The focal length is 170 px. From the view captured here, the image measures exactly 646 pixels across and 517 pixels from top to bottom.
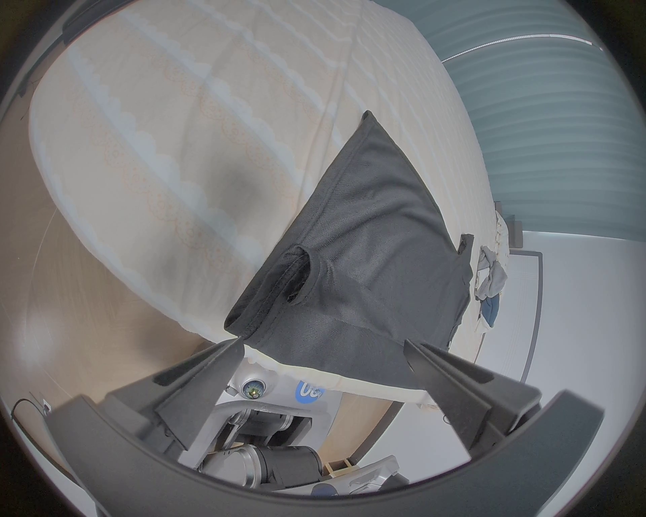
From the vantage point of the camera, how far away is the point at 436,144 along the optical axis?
300 millimetres

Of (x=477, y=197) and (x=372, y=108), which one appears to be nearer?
(x=372, y=108)

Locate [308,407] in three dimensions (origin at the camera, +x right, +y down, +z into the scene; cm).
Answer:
(-3.7, 39.5, 37.3)

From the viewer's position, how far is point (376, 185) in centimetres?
18.7

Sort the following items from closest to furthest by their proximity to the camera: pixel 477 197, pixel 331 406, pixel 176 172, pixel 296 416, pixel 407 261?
pixel 176 172 < pixel 407 261 < pixel 296 416 < pixel 331 406 < pixel 477 197

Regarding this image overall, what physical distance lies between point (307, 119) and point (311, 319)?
0.624 feet

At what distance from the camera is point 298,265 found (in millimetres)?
138

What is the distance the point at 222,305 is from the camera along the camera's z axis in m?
0.121

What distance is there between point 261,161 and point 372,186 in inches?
4.73

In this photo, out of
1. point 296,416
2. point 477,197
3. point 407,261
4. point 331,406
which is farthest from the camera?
point 477,197

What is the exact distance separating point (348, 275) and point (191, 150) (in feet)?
0.566

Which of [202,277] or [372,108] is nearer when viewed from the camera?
[202,277]

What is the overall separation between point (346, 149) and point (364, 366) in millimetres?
263

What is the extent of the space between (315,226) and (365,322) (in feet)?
0.400

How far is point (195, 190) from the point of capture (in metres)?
0.100

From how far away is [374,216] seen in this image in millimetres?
189

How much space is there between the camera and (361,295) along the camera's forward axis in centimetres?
18.0

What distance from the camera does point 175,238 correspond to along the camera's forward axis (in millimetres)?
97

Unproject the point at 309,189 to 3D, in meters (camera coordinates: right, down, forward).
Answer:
(-0.011, -0.061, 0.148)

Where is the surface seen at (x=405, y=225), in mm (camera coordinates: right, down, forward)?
(116, -46, 225)

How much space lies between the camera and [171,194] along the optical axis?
9.2 centimetres

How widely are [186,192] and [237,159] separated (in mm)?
45
